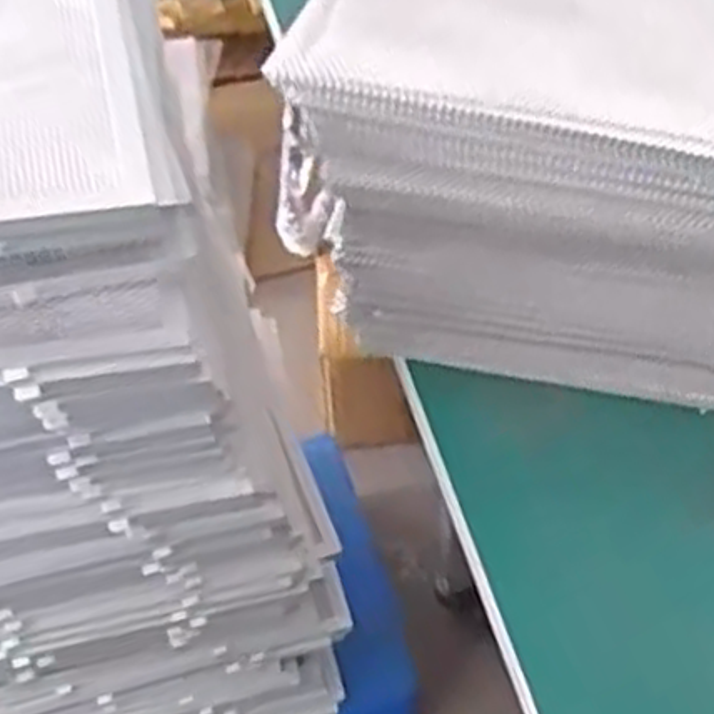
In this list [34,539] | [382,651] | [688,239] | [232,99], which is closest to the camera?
[688,239]

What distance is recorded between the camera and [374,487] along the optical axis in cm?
157.6

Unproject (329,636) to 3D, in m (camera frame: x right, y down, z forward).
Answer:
(-0.022, 0.225, 0.913)

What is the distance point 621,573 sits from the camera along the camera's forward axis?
68.6cm

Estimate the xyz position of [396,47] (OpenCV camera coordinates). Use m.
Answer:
(0.024, -0.164, 0.635)

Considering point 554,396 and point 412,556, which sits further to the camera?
point 412,556

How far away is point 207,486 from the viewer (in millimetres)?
671

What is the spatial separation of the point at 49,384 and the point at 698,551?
0.369 m

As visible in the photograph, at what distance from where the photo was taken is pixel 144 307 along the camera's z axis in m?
0.581

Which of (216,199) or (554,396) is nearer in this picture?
(554,396)

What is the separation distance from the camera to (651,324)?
58.9 cm

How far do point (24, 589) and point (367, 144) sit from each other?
36.1 centimetres

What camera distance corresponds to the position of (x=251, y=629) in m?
0.874

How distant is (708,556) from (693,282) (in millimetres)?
184

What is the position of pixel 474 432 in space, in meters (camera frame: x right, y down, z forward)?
(0.071, 0.046, 0.676)

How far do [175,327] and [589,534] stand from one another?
0.284 m

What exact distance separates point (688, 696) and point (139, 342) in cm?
39.2

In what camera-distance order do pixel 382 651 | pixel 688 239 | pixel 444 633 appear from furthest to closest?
pixel 444 633 > pixel 382 651 > pixel 688 239

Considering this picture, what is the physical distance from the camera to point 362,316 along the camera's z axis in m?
0.628

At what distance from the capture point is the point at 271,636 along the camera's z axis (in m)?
0.893

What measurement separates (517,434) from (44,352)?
0.265 m

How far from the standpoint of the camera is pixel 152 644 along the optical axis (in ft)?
2.794

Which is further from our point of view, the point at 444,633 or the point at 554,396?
the point at 444,633
